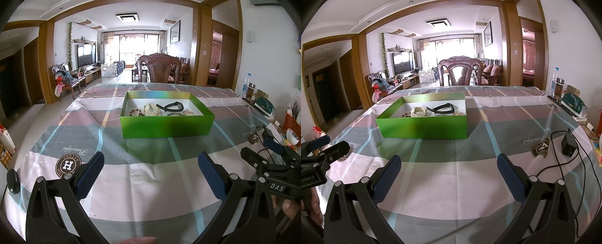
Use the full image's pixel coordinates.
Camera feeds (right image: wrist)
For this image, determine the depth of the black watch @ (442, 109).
46 cm.
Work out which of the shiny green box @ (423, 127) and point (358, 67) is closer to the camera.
The shiny green box @ (423, 127).
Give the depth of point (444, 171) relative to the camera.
23 cm.
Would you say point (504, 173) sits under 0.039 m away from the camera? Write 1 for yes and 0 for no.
0
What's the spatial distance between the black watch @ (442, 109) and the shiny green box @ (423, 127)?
17 cm.
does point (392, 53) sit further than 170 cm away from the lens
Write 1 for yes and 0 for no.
1
